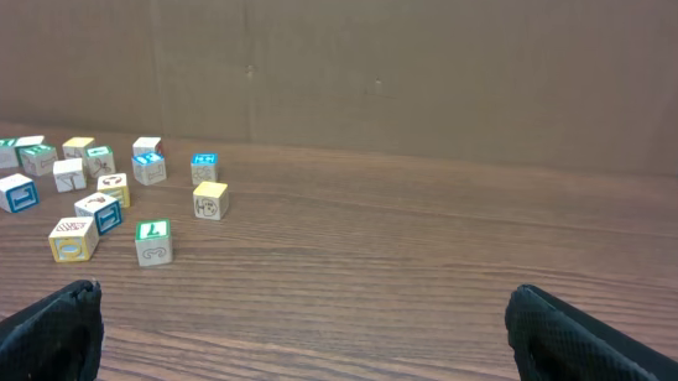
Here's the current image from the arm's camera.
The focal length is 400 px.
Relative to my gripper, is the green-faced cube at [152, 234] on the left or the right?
Left
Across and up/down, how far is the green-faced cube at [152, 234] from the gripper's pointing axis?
15.2 centimeters to the left, then 14.7 centimeters down
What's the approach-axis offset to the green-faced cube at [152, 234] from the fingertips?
23.3 centimeters
